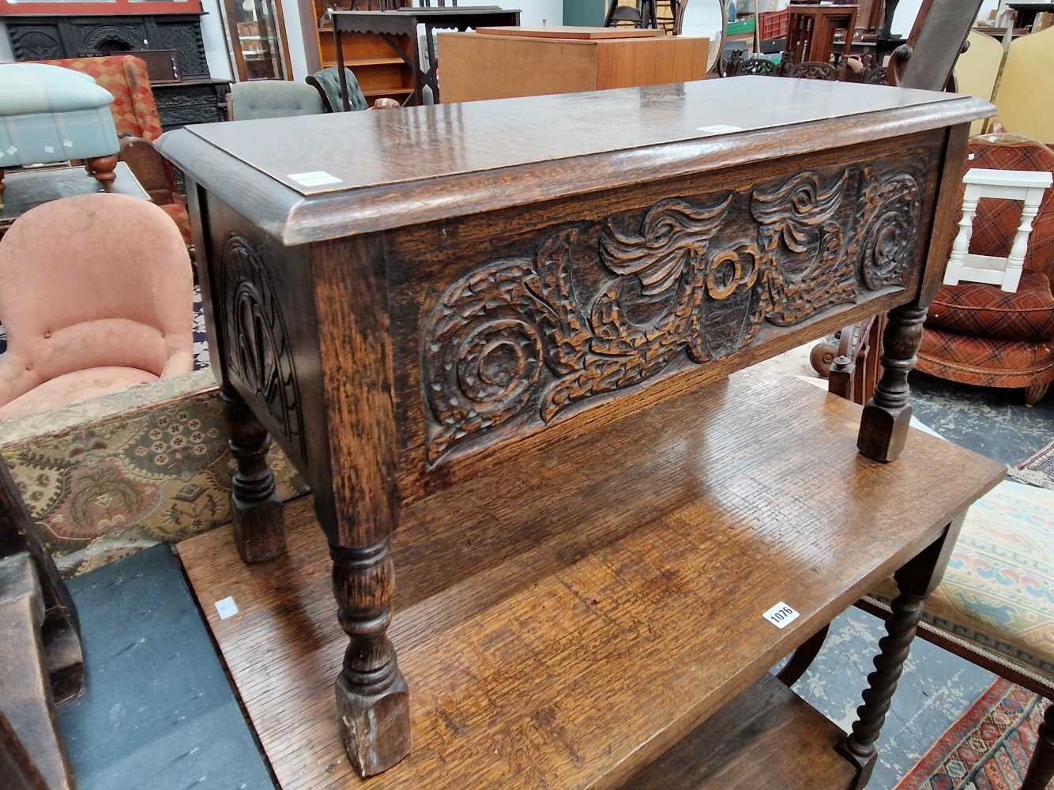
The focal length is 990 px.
[request] Estimate the distance from the camera to the carved front panel of stool at (641, 291). In cm, please.
[reply] 98 cm.
